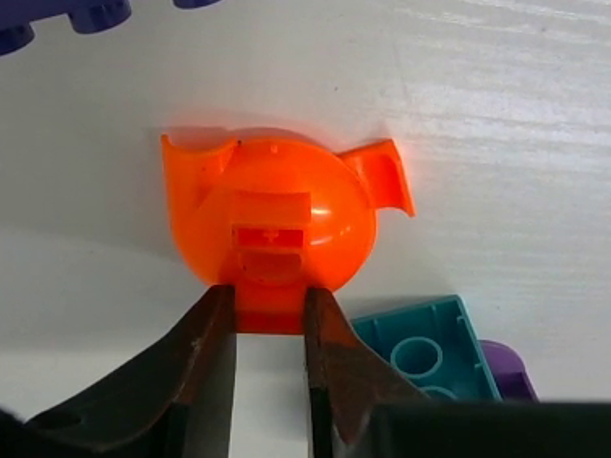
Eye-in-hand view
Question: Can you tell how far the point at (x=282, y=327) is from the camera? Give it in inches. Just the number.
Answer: 5.7

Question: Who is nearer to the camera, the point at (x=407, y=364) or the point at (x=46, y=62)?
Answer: point at (x=46, y=62)

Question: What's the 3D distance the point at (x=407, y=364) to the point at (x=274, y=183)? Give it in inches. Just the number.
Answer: 2.4

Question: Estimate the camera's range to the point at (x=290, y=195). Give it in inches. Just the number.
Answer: 5.3

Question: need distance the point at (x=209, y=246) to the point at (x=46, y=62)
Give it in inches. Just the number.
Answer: 2.0

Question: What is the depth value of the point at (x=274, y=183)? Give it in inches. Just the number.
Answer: 5.3

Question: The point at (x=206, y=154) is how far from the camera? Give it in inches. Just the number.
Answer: 5.2

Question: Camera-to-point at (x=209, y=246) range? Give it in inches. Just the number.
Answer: 5.6

